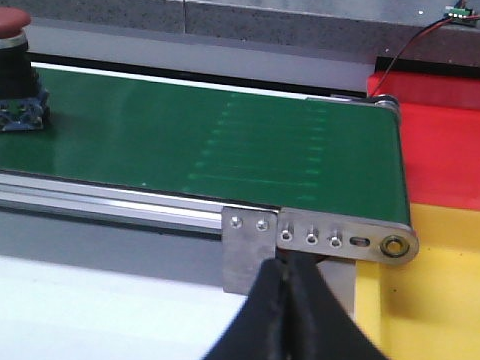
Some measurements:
If you convert top-origin pixel y to y-up coordinates using y' = height - y, which has the smaller y', the green conveyor belt at column 118, row 132 or the red button at column 0, row 22?
Answer:
The green conveyor belt
Viewed upside down, would the green conveyor belt at column 118, row 132 look lower in the photo than the red button at column 0, row 22?
Answer:
No
A person faces the camera. To push the green conveyor belt at column 118, row 132 toward the red button at column 0, row 22, which way should they slide it, their right or left?
Answer:
Right
If a scanner swept across the photo starting from its left edge, which would it reach first, the green conveyor belt at column 118, row 132 or the red button at column 0, row 22?
Answer:
The red button
